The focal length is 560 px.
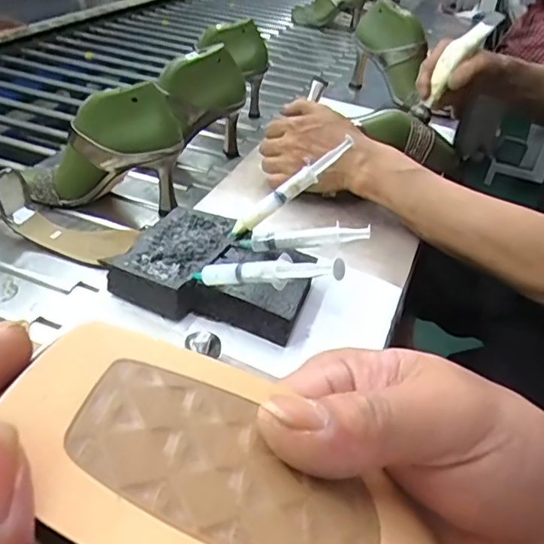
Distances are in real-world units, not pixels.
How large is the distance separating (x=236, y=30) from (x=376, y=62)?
26.2 cm

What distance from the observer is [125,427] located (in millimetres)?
125

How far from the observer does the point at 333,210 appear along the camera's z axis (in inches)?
26.52

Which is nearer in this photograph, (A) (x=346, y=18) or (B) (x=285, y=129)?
(B) (x=285, y=129)

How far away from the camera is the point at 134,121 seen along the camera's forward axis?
25.89 inches

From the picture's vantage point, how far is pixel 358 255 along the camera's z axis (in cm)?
58.5

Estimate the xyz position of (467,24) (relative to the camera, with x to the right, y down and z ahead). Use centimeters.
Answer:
(66.5, -84.1, 190.9)

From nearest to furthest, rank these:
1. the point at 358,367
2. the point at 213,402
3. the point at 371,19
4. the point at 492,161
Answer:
the point at 213,402 < the point at 358,367 < the point at 371,19 < the point at 492,161

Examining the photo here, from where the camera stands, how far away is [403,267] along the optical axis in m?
0.572

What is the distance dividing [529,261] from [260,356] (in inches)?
11.39

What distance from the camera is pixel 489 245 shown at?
0.562 metres

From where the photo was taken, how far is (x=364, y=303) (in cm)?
57.0

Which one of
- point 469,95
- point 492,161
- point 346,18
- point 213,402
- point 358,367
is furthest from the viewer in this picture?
point 492,161

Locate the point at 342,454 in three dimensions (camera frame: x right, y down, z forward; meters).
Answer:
(0.018, 0.048, 0.147)

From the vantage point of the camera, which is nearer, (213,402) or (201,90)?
(213,402)

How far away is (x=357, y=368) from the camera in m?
0.194

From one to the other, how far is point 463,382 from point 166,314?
13.47 inches

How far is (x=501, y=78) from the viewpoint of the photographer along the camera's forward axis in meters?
0.766

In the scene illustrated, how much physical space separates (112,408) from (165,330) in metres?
0.348

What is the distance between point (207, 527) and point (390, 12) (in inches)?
41.09

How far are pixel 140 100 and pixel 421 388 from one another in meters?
0.560

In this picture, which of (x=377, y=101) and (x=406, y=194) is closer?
(x=406, y=194)

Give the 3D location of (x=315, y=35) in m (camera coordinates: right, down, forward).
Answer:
(0.133, -0.717, 1.707)
